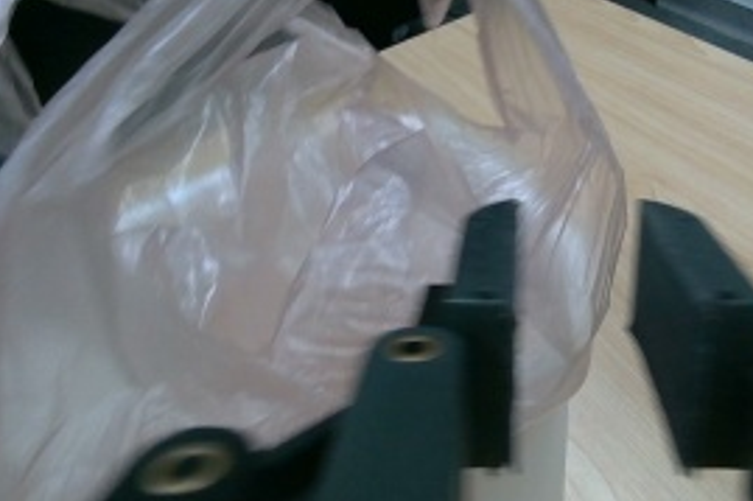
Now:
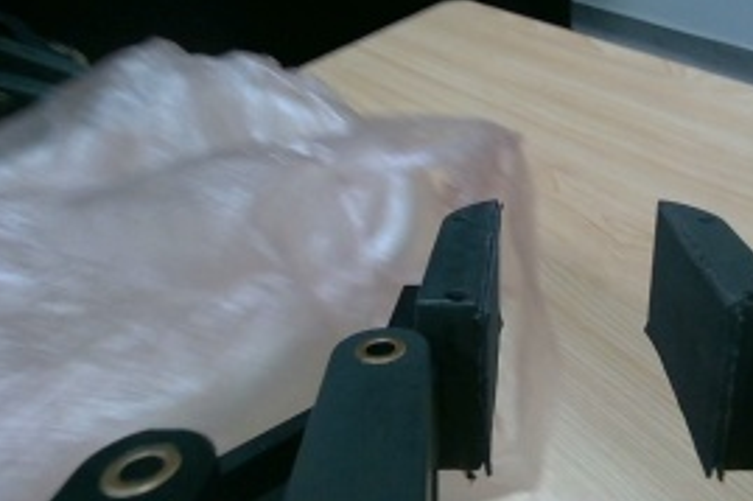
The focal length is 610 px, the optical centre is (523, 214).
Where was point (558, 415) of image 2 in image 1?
[651, 436]
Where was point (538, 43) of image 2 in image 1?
[640, 39]
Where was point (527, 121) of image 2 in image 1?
[627, 124]
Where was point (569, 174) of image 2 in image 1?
[668, 187]
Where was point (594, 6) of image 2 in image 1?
out of view
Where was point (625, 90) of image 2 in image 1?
[728, 101]
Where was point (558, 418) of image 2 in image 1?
[651, 439]
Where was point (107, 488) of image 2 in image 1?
on the gripper
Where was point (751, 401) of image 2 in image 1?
on the gripper
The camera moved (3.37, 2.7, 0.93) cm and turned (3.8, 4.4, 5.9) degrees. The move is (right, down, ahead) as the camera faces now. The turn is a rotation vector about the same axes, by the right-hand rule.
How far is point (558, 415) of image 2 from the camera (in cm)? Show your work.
Same point in image 1: (651, 436)
Lens distortion: small
Without the rotation = (651, 436) rotated by (-3.8, -4.4, -5.9) degrees = (630, 467)
Disparity in x = 630 - 558 = 72 px
Pixels from centre = 630 - 523 = 107 px
Depth = (focal length * move right - pixels from centre * move ahead) / disparity = (610 * 3.37 - 107 * 0.93) / 72 = (2055.7 - 99.51) / 72 = 1956.19 / 72 = 27.2 cm
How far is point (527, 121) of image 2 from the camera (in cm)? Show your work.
Same point in image 1: (627, 124)
Lens distortion: small
Without the rotation = (627, 124) rotated by (-3.8, -4.4, -5.9) degrees = (571, 158)
Disparity in x = 571 - 527 = 44 px
Pixels from centre = 571 - 523 = 48 px
Depth = (focal length * move right - pixels from centre * move ahead) / disparity = (610 * 3.37 - 48 * 0.93) / 44 = (2055.7 - 44.64) / 44 = 2011.06 / 44 = 45.7 cm
